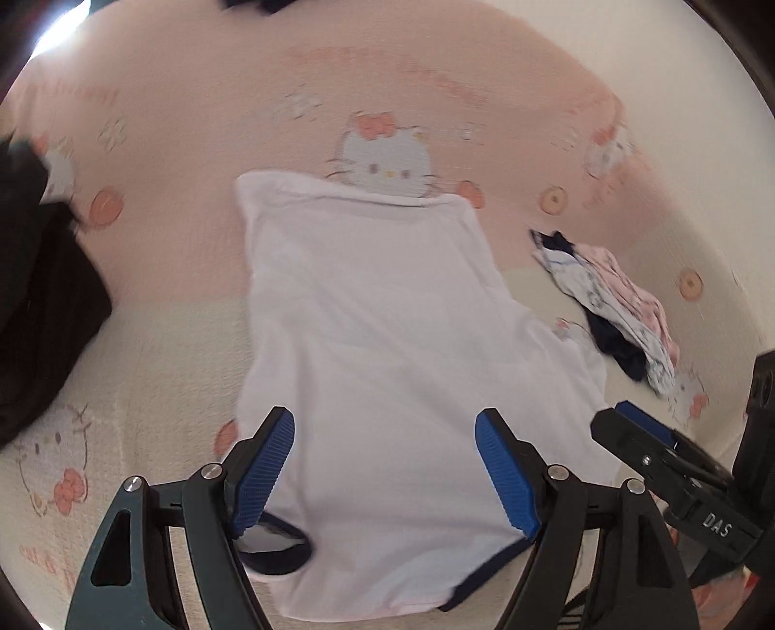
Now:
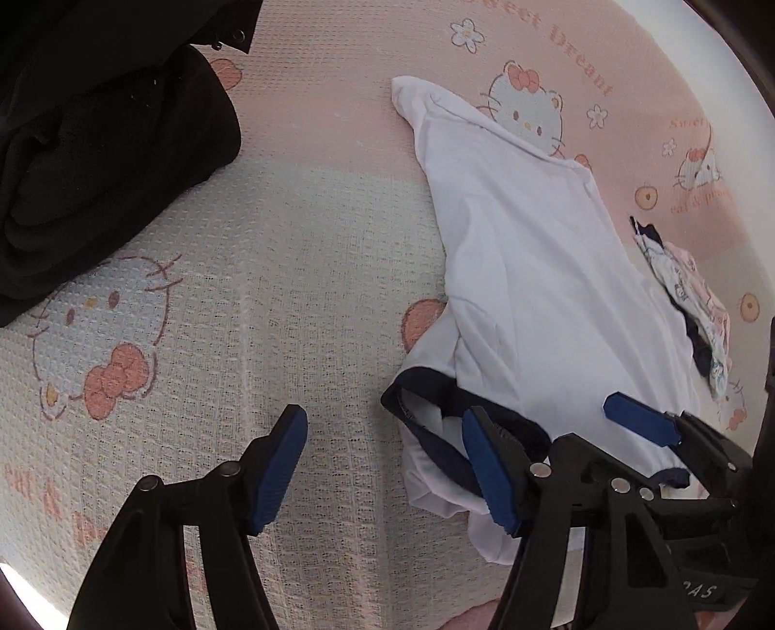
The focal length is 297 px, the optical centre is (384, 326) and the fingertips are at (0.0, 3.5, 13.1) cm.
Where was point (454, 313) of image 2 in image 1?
[240, 436]
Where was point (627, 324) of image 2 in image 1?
[481, 386]
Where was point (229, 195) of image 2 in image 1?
[109, 349]
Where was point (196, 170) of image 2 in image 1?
[84, 333]
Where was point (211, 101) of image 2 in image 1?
[76, 273]
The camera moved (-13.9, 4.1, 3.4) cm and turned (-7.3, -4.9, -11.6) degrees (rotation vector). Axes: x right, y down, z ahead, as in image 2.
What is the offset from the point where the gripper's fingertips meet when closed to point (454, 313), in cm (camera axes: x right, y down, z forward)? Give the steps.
In image 1: (240, 436)
Lens distortion: too large to triangulate
Estimated depth ≈ 17.2 cm
Right of the camera = (x - centre x) · depth / focal length = (454 - 384) · 17.2 / 297 = 4.1 cm
Down from the camera = (y - centre y) · depth / focal length = (313 - 326) · 17.2 / 297 = -0.8 cm
Offset = (right, down, depth) - fingertips = (4.1, -0.8, 17.2) - (0.0, 3.5, 13.1) = (4.1, -4.3, 4.1) cm
Between the fingers? no
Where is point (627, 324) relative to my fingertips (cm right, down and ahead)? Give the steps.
In image 1: (481, 386)
Lens distortion: too large to triangulate
Estimated depth ≈ 22.3 cm
Right of the camera ≈ 24.4 cm
Down from the camera ≈ -0.2 cm
Offset = (right, down, depth) - fingertips = (24.4, -0.2, 22.3) - (0.0, 3.5, 13.1) = (24.4, -3.7, 9.2) cm
Between the fingers? no
